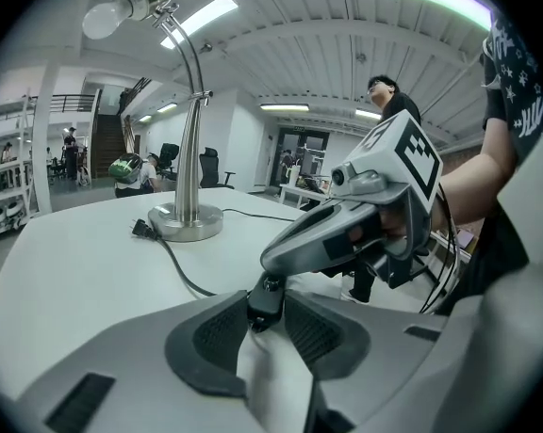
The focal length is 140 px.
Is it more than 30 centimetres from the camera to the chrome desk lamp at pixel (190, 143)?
no
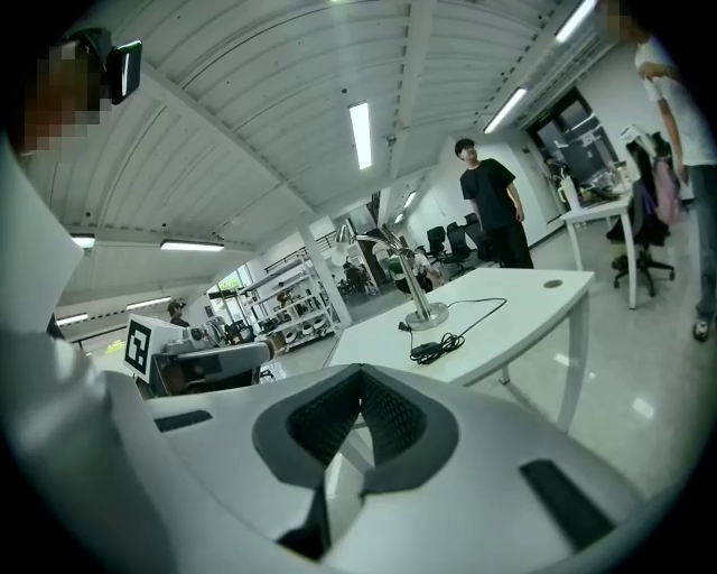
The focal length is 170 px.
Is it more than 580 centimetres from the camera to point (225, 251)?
no
